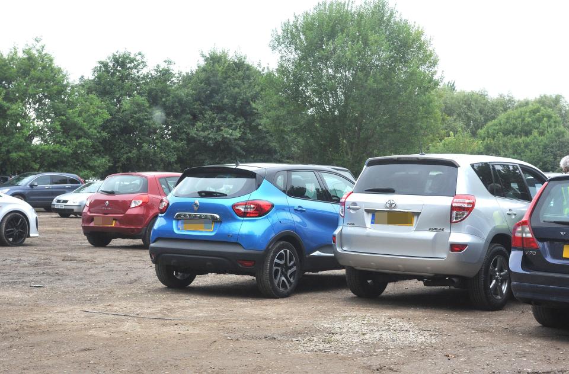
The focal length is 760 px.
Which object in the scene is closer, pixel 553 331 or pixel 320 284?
pixel 553 331

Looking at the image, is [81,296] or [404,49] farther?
[404,49]

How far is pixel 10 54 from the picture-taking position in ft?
145

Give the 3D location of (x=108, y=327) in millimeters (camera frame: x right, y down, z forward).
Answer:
(-1650, 1319, 7102)

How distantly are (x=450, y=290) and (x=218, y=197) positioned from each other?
359cm

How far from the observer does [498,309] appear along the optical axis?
848cm

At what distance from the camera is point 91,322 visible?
7.35 m

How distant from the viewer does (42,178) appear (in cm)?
3275

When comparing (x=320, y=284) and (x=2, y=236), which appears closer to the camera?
(x=320, y=284)

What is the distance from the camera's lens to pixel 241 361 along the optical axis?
5.71 m

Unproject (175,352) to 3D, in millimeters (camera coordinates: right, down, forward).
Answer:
(-863, 1318, 6004)

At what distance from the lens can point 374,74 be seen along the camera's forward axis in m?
48.9

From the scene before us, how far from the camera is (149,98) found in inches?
2206

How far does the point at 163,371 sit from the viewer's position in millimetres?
5391

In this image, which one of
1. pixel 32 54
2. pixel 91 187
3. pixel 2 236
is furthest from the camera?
pixel 32 54

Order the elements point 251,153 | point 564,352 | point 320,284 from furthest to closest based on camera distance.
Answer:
point 251,153 → point 320,284 → point 564,352

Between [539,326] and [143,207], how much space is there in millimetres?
9783

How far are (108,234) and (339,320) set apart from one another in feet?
31.0

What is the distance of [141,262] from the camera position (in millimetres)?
13461

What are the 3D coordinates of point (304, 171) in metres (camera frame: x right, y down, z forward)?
(0.28, -0.21, 10.26)

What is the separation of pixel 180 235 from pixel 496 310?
3.87 metres

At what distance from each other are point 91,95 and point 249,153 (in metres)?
14.3

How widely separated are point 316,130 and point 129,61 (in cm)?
1522
